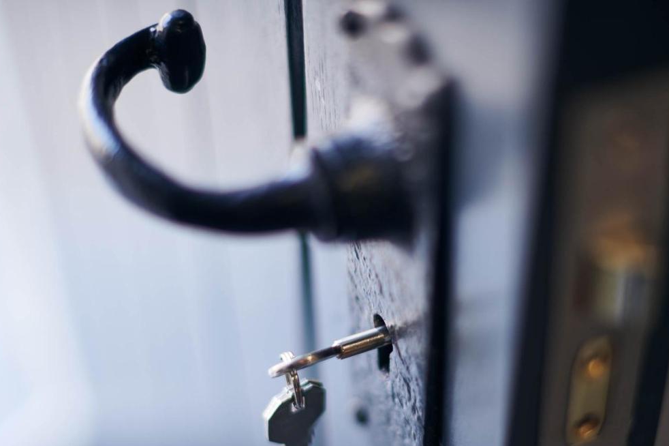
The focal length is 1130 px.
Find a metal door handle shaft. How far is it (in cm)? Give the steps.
Location: (287, 202)
Edge pixels: (82, 86), (409, 228)
Size in the image = √((409 - 82)² + (228 - 86)²) = 357 px
Physical size ≈ 9.3 cm
Depth = focal length · physical size / size in the image = 1130 · 9.3 / 357 = 29.4 cm
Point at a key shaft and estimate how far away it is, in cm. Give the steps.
Location: (336, 350)
Edge pixels: (269, 372), (390, 333)
Size in the image = √((390 - 269)² + (372 - 333)²) = 127 px
Physical size ≈ 3.9 cm
Depth = focal length · physical size / size in the image = 1130 · 3.9 / 127 = 34.7 cm
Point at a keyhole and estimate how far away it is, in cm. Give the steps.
Location: (384, 349)
Edge pixels: (377, 314), (387, 373)
Size in the image = √((387 - 377)² + (373 - 314)²) = 60 px
Physical size ≈ 1.9 cm
Depth = focal length · physical size / size in the image = 1130 · 1.9 / 60 = 35.8 cm
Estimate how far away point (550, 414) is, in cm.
28.5
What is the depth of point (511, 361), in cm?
26.9
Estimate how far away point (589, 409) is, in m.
0.289
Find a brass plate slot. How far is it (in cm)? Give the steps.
Location: (588, 391)
Edge pixels: (578, 444), (599, 337)
Size in the image = √((599 - 578)² + (444 - 337)²) = 109 px
Physical size ≈ 2.7 cm
Depth = focal length · physical size / size in the image = 1130 · 2.7 / 109 = 28.0 cm
